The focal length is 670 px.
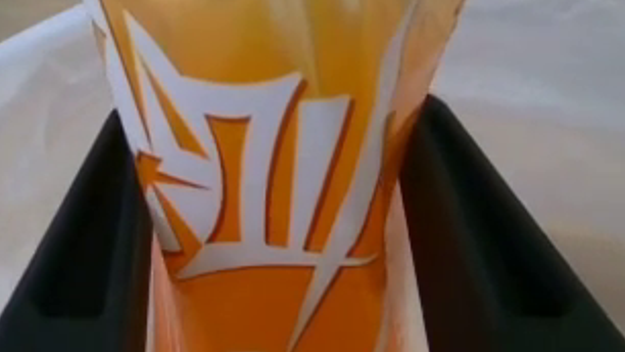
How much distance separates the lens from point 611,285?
0.204 meters

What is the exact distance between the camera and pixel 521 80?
0.191m

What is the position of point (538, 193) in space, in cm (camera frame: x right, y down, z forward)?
(6.6, 0.5, 20.7)

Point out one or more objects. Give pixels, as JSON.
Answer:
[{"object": "bottle", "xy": [284, 164]}]

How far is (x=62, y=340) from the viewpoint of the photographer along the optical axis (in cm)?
7.4

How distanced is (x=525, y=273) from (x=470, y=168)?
20 mm

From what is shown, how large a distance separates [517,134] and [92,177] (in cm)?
13.8

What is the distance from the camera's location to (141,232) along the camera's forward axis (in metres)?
0.093

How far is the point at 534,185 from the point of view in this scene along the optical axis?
8.13 inches

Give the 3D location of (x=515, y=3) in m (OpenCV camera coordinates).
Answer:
(0.053, -0.046, 0.183)

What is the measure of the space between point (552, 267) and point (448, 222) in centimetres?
1.5

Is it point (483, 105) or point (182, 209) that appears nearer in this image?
point (182, 209)

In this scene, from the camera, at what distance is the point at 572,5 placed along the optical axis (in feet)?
0.595

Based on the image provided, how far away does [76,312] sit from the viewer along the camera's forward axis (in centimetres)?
8.0

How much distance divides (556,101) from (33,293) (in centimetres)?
15.6

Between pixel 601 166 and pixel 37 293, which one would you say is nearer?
pixel 37 293

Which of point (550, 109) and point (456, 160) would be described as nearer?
point (456, 160)

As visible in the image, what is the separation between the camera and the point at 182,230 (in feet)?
0.312
